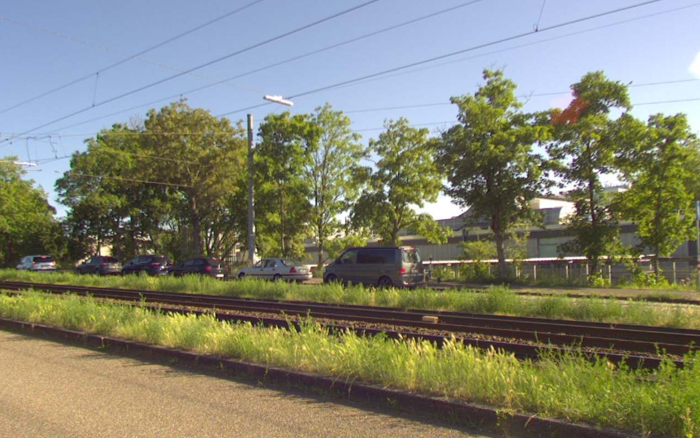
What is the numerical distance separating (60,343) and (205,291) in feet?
35.7

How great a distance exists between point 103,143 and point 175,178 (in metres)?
11.5

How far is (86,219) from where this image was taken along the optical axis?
55536 mm

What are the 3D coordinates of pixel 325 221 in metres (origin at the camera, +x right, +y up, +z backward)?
(-1.87, -0.21, -40.28)

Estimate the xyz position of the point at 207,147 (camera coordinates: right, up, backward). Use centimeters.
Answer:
(-1134, 548, -4293)

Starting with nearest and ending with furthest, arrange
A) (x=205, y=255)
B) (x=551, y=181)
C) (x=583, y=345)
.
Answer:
(x=583, y=345) → (x=551, y=181) → (x=205, y=255)

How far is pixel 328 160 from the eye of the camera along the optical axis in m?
40.1

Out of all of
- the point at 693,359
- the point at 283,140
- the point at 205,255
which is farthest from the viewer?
the point at 205,255

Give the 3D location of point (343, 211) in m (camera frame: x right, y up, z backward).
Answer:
(-0.45, 0.51, -37.22)

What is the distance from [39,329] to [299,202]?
2724 centimetres

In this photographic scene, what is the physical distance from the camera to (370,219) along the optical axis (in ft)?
114

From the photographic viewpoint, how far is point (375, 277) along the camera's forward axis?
934 inches

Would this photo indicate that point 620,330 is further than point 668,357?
Yes

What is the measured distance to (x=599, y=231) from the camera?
26.6 meters

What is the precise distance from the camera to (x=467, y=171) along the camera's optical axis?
25580mm

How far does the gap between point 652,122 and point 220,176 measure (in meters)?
28.0

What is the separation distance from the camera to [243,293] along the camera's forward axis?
18.1m

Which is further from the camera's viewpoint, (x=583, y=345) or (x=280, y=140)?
(x=280, y=140)

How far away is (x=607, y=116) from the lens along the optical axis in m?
28.0

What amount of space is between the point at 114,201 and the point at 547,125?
35.3m

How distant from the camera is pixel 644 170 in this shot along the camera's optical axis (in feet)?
89.8

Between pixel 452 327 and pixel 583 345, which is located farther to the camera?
pixel 452 327

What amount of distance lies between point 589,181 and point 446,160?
21.6ft
